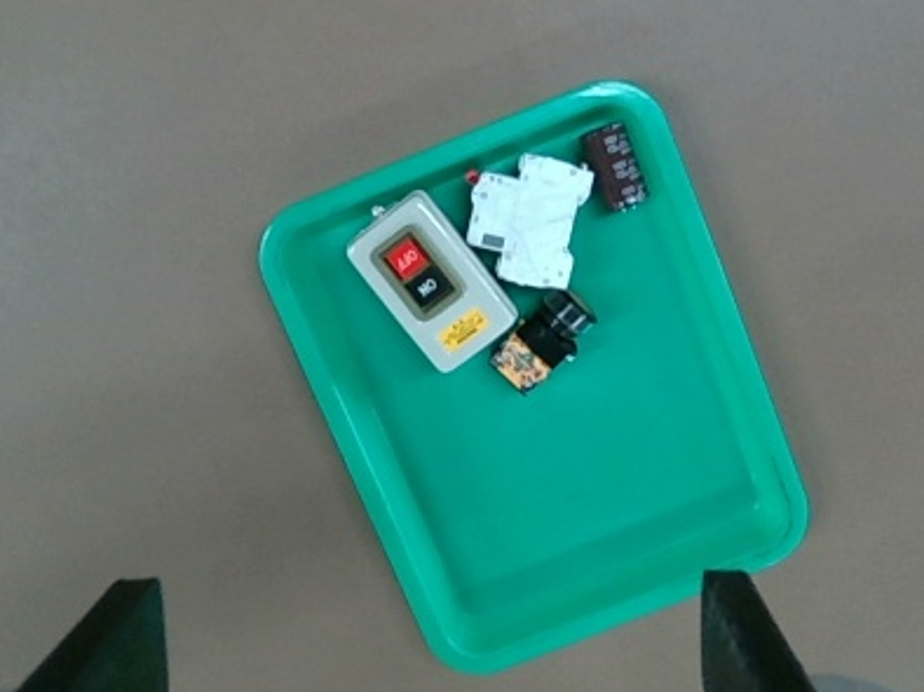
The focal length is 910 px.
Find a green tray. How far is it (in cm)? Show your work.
Pixel: (542, 519)
Edges: (444, 144), (630, 618)
Size in pixels = sqrt((630 - 444)**2 + (618 - 144)**2) = 509 px
Physical size ~ 32.8 cm
Distance from the camera = focal length * physical size / size in pixels = 910 * 32.8 / 509 = 58.6 cm
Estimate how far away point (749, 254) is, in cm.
58.6
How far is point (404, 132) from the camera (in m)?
0.570
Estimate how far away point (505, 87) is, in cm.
56.7
